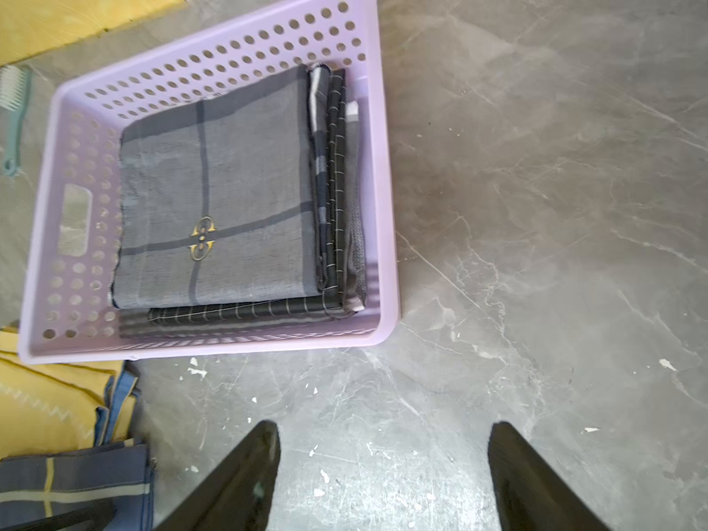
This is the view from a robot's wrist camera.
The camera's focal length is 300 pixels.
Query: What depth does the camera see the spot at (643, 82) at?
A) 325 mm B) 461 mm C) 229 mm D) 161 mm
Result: C
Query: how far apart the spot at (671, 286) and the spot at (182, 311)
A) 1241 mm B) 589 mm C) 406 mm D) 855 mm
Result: C
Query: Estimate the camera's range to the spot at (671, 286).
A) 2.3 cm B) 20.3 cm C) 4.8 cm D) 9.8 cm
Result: B
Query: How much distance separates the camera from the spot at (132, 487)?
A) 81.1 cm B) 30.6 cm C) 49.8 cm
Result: B
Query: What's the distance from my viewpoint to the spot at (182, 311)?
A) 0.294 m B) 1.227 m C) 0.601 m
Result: A
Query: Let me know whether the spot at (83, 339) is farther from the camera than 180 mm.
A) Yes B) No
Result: A
